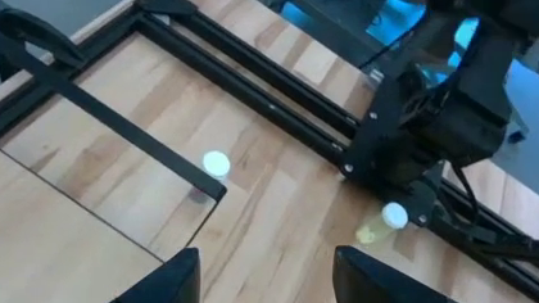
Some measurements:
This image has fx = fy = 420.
Input: Is the target, the yellow bottle at (388, 221), left or right of where the fingers are?
Output: Right
Input: How far ahead of the fingertips is the yellow bottle at (388, 221), measured along the gripper's pointing direction?
Output: 29.2 cm
